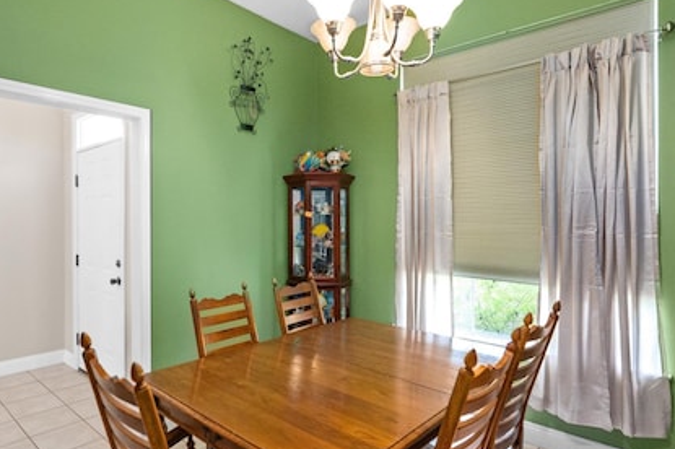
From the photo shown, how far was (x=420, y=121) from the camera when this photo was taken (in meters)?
3.17

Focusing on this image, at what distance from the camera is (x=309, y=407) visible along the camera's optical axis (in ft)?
4.70

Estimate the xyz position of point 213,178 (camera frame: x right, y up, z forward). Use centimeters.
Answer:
(-94, 35, 297)

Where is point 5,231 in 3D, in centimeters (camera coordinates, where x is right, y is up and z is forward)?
(-308, -7, 337)

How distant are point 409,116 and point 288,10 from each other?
1273 mm

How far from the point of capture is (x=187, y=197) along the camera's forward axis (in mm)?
2793

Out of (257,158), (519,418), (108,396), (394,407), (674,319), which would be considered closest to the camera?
(108,396)

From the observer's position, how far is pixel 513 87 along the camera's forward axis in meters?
2.89

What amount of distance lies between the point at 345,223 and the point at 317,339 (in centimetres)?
150

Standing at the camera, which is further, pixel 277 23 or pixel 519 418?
pixel 277 23

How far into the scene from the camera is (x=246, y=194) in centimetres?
322

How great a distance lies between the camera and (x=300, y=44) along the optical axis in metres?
3.70

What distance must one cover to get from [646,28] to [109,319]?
13.2 feet

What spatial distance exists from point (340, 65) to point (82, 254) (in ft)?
9.68

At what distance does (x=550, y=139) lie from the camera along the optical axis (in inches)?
107

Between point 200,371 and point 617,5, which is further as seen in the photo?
point 617,5

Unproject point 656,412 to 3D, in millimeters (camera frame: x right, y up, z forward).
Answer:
(1632, -986, 2489)

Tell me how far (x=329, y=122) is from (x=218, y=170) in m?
1.24

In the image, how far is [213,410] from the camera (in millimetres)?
1353

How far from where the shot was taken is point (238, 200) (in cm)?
316

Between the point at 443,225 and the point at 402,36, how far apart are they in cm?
160

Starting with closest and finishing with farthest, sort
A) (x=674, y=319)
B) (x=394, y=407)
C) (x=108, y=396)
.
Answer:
(x=108, y=396) → (x=394, y=407) → (x=674, y=319)

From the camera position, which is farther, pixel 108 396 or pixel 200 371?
pixel 200 371
